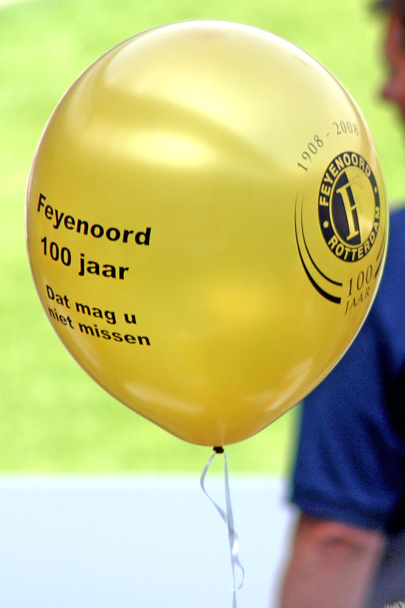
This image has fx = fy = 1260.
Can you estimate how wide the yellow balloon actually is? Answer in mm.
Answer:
About 255 mm
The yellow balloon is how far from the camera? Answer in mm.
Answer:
About 861 mm
